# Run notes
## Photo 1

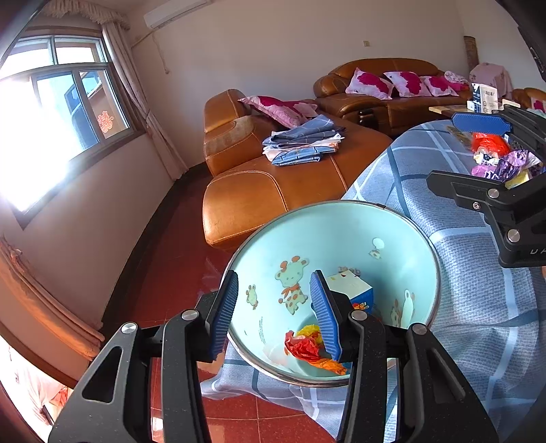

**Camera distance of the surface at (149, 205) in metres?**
1.81

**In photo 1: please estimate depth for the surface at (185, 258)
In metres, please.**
1.32

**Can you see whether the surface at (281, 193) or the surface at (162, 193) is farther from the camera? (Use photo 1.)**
surface at (162, 193)

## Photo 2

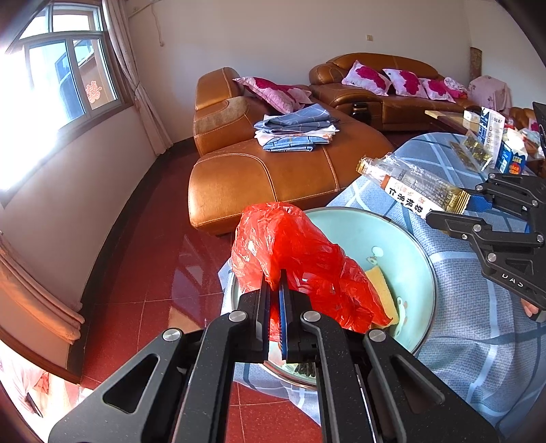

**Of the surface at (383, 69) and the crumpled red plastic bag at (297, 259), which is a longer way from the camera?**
surface at (383, 69)

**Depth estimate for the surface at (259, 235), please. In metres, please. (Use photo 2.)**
0.12

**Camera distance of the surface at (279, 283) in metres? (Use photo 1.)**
0.31

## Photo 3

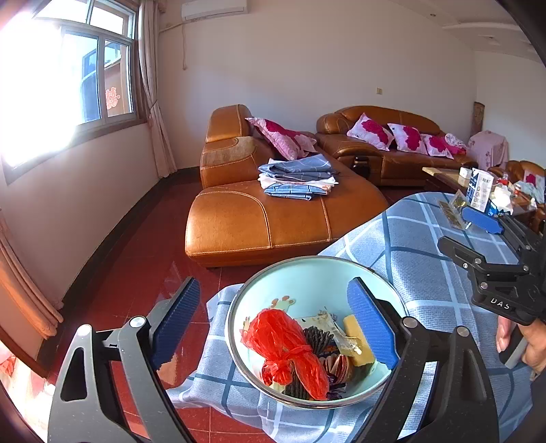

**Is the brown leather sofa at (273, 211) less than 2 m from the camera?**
Yes

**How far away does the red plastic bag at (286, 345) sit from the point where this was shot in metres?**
0.22

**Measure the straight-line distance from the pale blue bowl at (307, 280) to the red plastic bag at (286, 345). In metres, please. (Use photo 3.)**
0.12

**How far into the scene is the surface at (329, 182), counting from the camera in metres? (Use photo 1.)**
0.80

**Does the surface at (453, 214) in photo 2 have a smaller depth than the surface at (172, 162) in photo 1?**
Yes

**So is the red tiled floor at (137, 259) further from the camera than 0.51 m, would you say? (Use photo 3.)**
Yes

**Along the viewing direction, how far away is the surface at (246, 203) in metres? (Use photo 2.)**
0.81

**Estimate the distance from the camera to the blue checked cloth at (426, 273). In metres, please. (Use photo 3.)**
0.24

